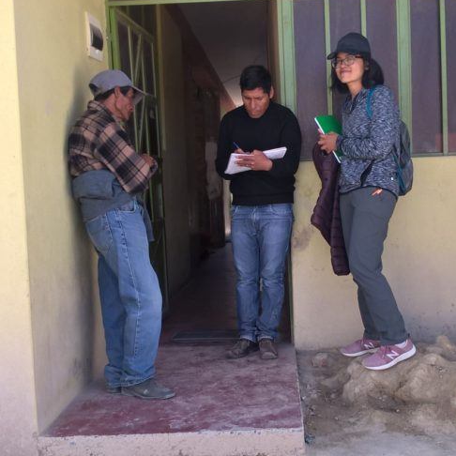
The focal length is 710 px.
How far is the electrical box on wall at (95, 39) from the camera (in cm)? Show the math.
Opposite edges: (94, 16), (97, 60)
True size ~ 25.4 cm
Size in the image = sqrt((97 - 94)**2 + (60 - 16)**2) = 44 px
Depth = focal length * true size / size in the image = 710 * 25.4 / 44 = 409.9 cm
